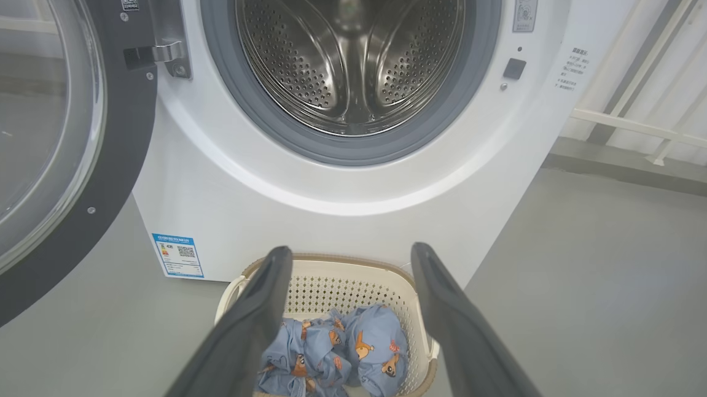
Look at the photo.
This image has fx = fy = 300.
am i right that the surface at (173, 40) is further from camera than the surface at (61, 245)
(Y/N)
Y
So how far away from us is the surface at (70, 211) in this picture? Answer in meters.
0.270
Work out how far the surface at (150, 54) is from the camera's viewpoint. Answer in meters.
0.297
